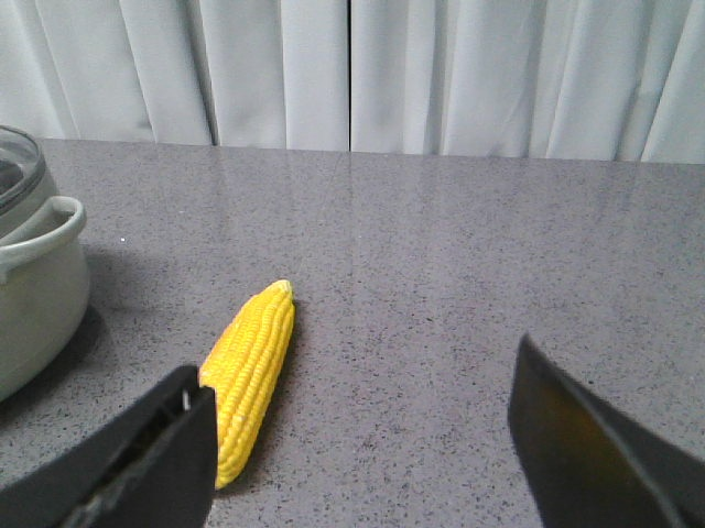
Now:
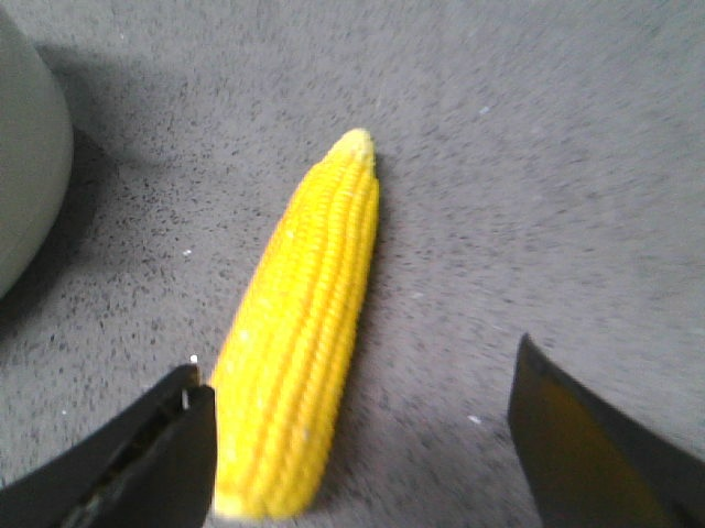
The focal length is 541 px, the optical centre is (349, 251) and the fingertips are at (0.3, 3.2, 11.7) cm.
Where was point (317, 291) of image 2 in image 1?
[252, 351]
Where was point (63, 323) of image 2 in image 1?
[68, 402]
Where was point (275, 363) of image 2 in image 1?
[225, 382]
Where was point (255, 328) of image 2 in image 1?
[212, 368]
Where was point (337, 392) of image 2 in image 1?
[262, 406]
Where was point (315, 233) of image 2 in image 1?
[253, 323]
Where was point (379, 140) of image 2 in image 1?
[297, 292]
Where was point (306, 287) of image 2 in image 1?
[246, 347]
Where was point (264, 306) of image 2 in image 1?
[218, 358]
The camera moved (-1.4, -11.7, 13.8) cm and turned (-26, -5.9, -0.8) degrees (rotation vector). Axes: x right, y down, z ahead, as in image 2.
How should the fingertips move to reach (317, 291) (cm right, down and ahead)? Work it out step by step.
In image 1: (252, 351)
Lens distortion: small
Without the rotation = (252, 351) rotated by (26, 5.9, 0.8) degrees = (309, 100)
Disparity in y = 100 − 291 = -191 px
Pixels from centre = 100 − 251 = -151 px
Depth = (focal length × move down − pixels from centre × move ahead) ÷ disparity = (541 × (-11.7) − (-151) × 13.8) ÷ (-191) = (-6329.7 − (-2083.8)) ÷ (-191) = -4245.9 ÷ (-191) = 22.2 cm
Right of the camera = (x − centre x) × depth ÷ focal length = (317 − 349) × 22.2 ÷ 541 = -1.3 cm
Down from the camera = (y − centre y) × depth ÷ focal length = (291 − 251) × 22.2 ÷ 541 = 1.6 cm
Offset = (right, down, depth) − fingertips = (-1.3, 1.6, 22.2) − (0.3, 3.2, 11.7) = (-1.6, -1.6, 10.5) cm
Between the fingers? no
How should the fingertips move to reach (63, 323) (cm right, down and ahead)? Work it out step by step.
In image 1: (68, 402)
Lens distortion: small
Without the rotation = (68, 402) rotated by (26, 5.9, 0.8) degrees = (140, 147)
Disparity in y = 147 − 323 = -176 px
Pixels from centre = 147 − 251 = -104 px
Depth = (focal length × move down − pixels from centre × move ahead) ÷ disparity = (541 × (-11.7) − (-104) × 13.8) ÷ (-176) = (-6329.7 − (-1435.2)) ÷ (-176) = -4894.5 ÷ (-176) = 27.8 cm
Right of the camera ≈ -14.5 cm
Down from the camera ≈ 3.7 cm
Offset = (right, down, depth) − fingertips = (-14.5, 3.7, 27.8) − (0.3, 3.2, 11.7) = (-14.8, 0.5, 16.1) cm
Between the fingers? no
